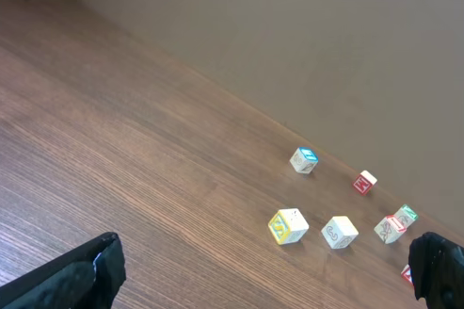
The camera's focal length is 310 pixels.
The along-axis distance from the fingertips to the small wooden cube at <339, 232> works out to 8.8 in.
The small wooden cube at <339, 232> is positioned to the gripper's right.
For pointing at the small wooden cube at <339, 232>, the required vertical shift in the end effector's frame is down.
